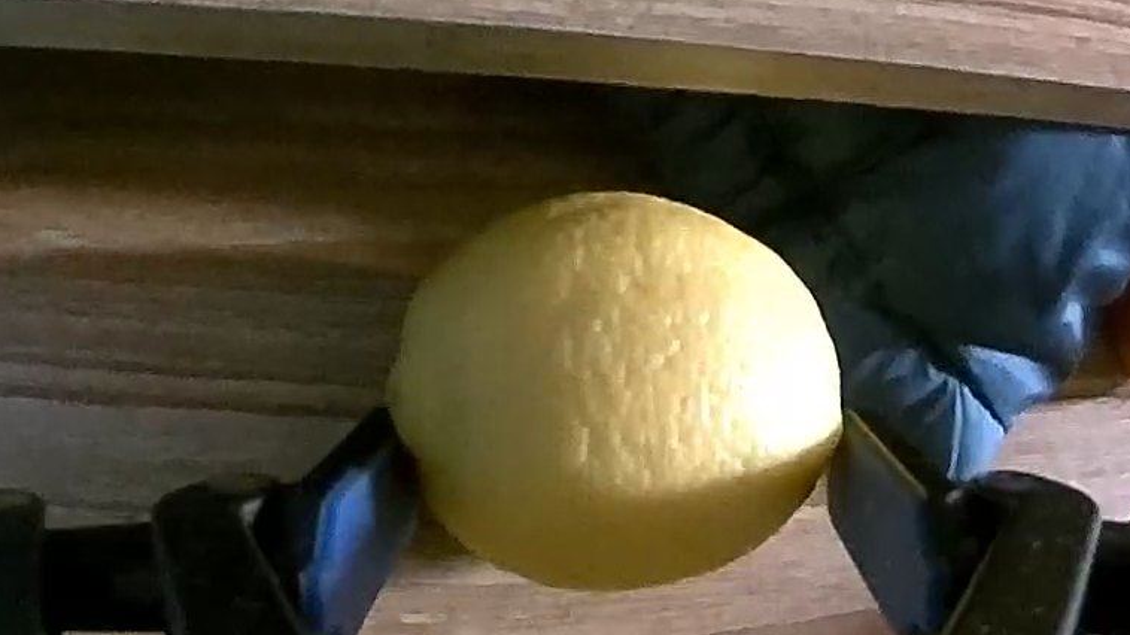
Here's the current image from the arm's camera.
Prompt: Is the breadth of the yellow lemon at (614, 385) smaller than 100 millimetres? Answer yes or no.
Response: Yes.

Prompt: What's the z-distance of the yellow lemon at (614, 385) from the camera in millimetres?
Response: 115

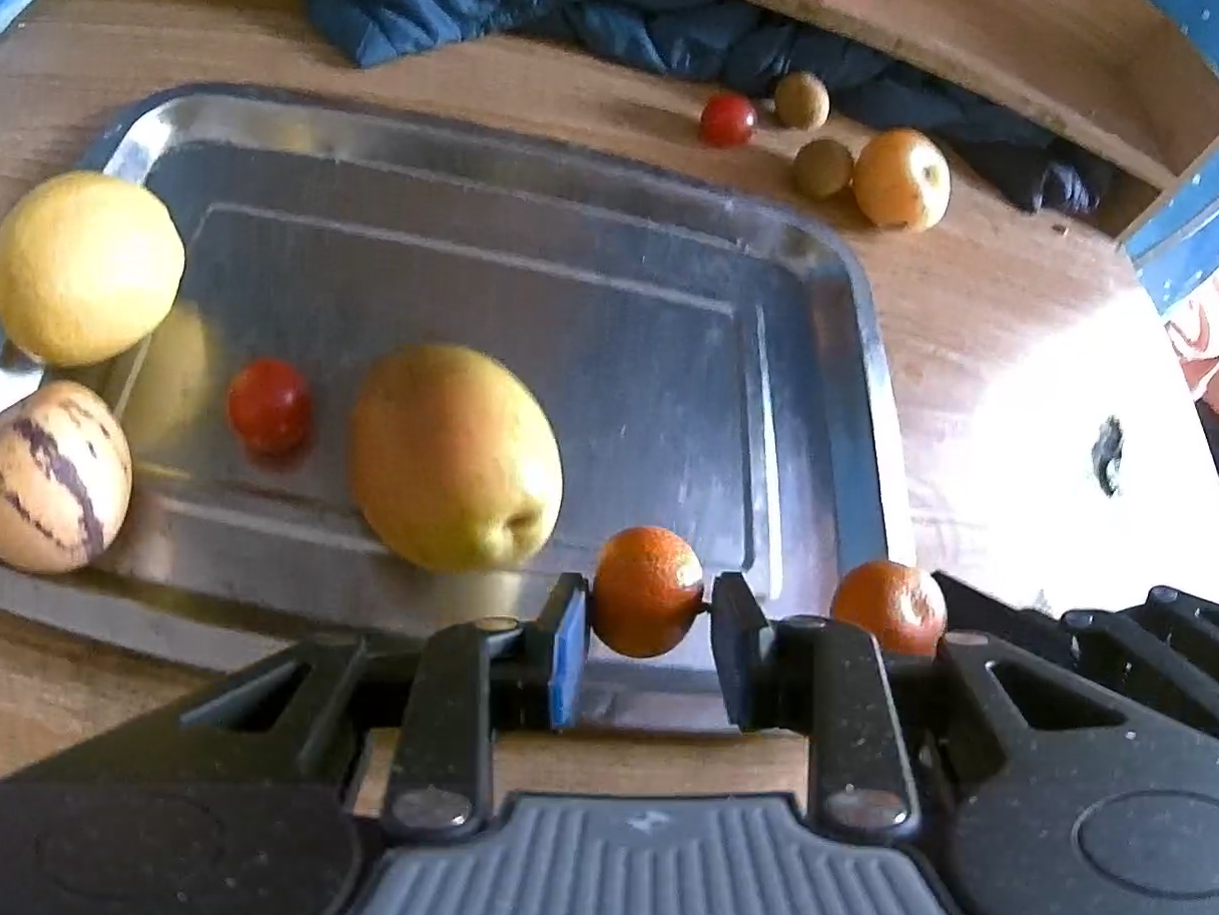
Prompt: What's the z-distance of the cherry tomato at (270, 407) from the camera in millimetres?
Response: 179

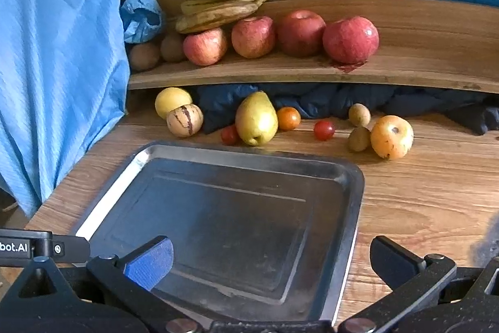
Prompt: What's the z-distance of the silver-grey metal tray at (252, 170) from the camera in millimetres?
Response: 342

